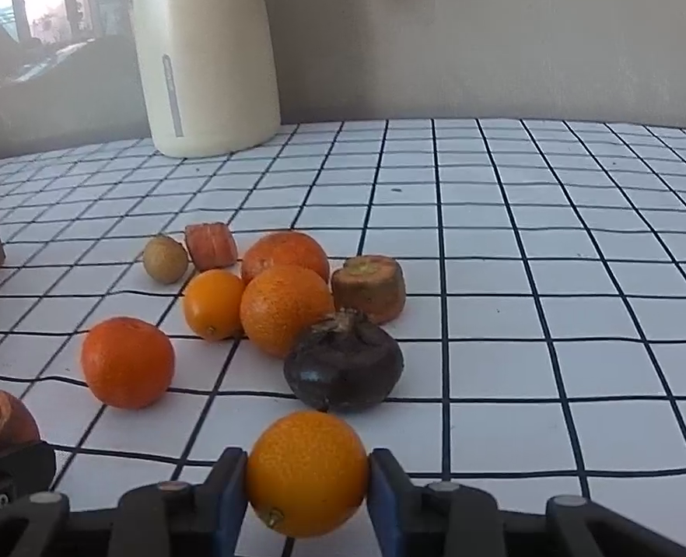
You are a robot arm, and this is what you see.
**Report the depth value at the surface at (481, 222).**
36.8 cm

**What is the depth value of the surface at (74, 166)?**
58.3 cm

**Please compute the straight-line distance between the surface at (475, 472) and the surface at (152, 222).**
31.2 cm

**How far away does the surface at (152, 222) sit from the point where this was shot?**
41.4 cm

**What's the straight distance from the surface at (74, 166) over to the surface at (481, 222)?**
44.8 cm

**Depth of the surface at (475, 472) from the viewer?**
18.9 cm

